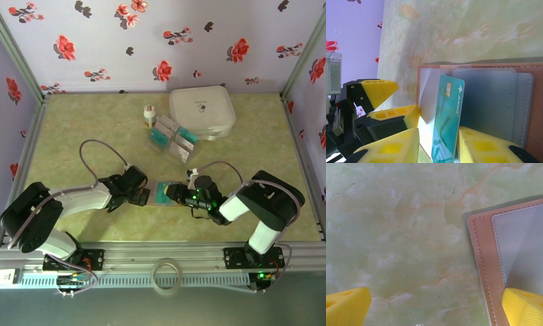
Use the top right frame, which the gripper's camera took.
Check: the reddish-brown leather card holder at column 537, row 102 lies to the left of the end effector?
Nope.
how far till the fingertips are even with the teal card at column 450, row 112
~0.7 centimetres.
